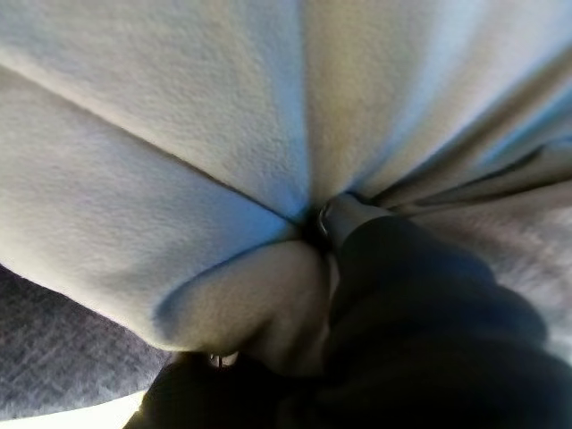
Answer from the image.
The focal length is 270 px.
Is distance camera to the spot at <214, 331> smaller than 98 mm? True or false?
true
